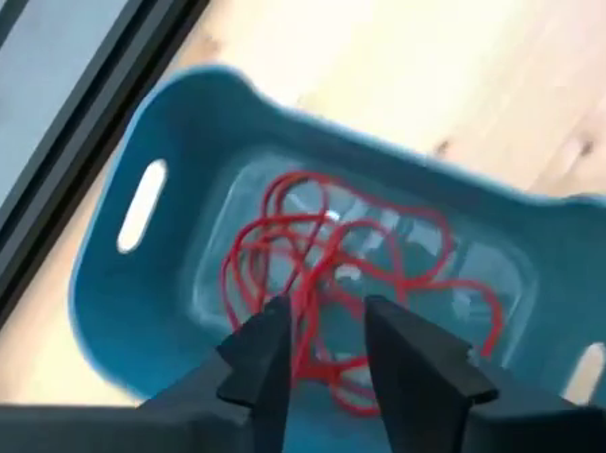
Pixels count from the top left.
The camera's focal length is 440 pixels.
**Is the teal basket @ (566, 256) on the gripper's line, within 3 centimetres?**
no

